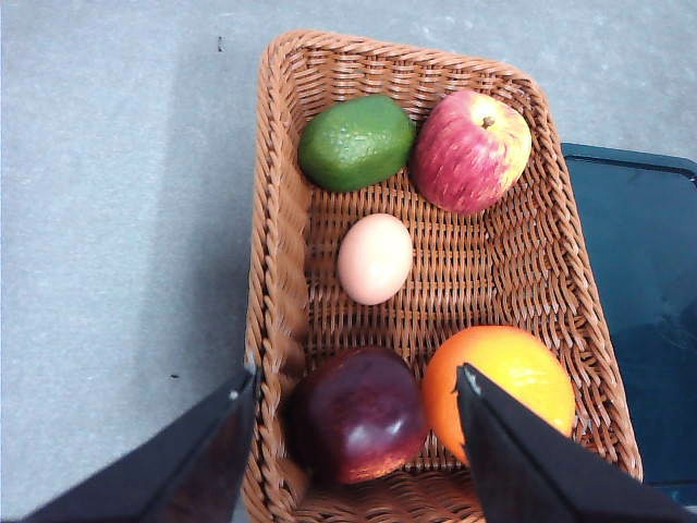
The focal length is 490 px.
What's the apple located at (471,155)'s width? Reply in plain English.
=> The apple located at (471,155): about 0.068 metres.
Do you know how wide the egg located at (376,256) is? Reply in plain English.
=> Close to 0.044 metres.
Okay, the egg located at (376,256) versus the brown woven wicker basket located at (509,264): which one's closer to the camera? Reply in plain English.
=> Closer: the egg
